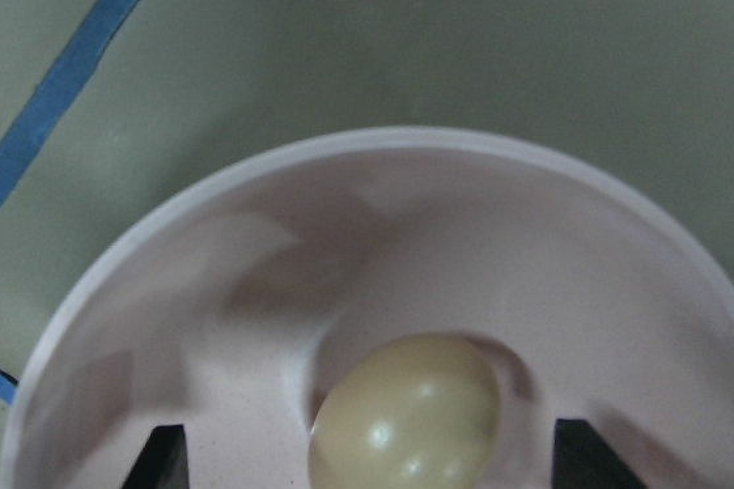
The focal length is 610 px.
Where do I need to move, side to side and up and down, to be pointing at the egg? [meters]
0.009 m to the right, 0.008 m up.

